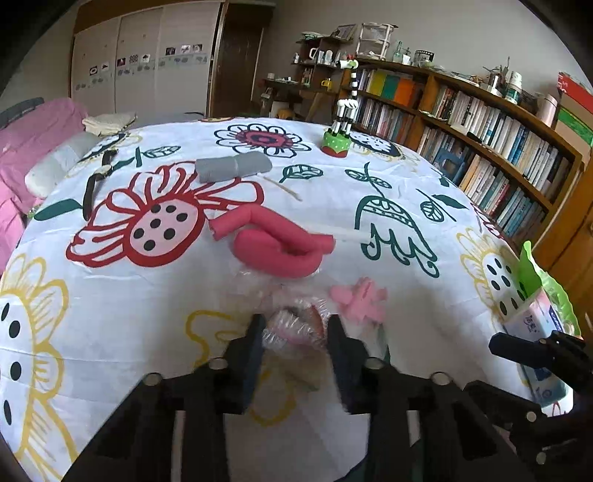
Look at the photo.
### What's the minimum gripper opening that fits around the red foam roller at column 278, row 246? Answer in centimetres.
about 4.3 centimetres

### How far away from the viewer does the red foam roller at column 278, row 246 sit? Answer in centimetres.
about 15.4 centimetres

### Measure the flowered bedspread at column 111, row 334 to the red foam roller at column 278, row 246, straight line. Answer in centimetres.
about 12.8 centimetres

### The length of the red foam roller at column 278, row 246 is what? Answer in centimetres.
about 7.8 centimetres

